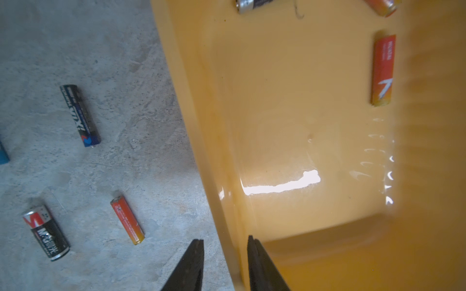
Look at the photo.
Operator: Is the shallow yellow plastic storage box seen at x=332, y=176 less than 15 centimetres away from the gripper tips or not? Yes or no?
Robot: yes
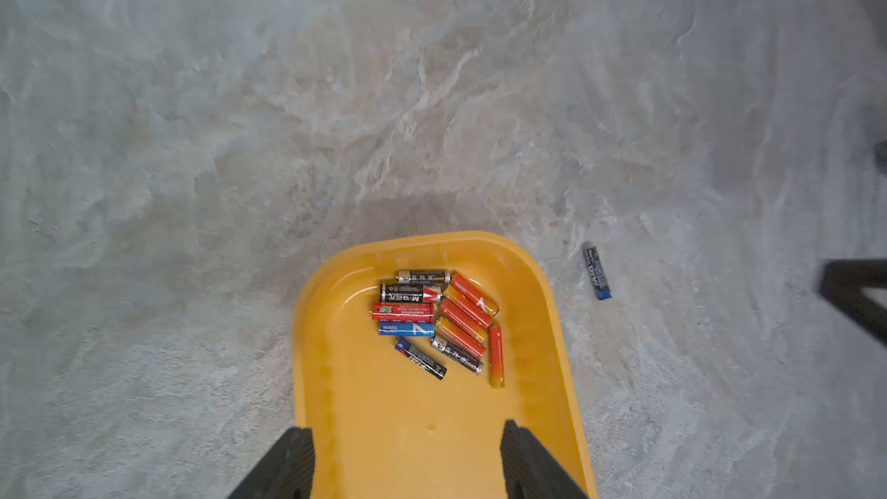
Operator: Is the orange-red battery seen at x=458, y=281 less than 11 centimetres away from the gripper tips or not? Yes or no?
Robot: no
